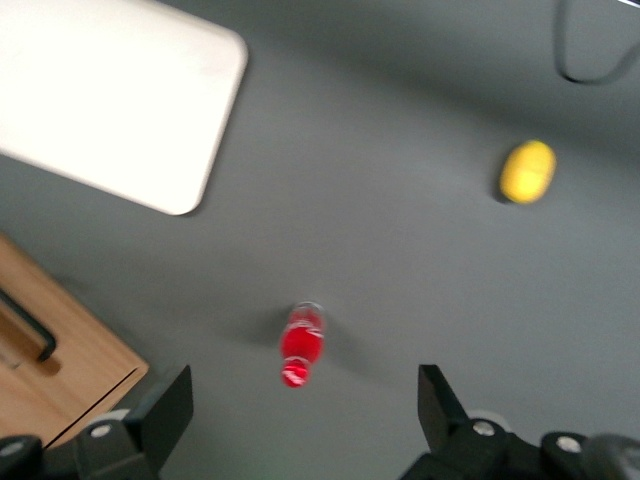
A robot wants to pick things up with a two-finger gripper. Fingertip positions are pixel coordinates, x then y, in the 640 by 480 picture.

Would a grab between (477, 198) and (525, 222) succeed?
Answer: No

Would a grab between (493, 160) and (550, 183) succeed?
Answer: Yes

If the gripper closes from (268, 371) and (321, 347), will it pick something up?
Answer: Yes

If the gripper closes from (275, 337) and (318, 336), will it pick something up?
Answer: No

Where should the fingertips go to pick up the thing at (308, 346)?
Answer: [[276, 353], [319, 360]]

